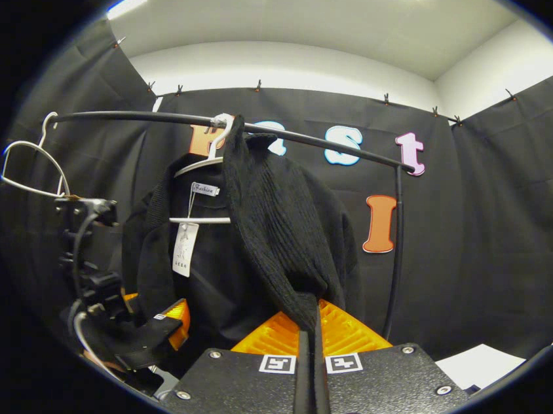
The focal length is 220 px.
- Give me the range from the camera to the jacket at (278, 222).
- approximately 16.7 cm
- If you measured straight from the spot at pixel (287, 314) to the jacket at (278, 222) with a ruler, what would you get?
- approximately 8.2 cm
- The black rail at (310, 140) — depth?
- approximately 37.3 cm
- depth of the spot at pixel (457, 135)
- approximately 101.4 cm
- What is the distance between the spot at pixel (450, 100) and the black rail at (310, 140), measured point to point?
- approximately 250.1 cm
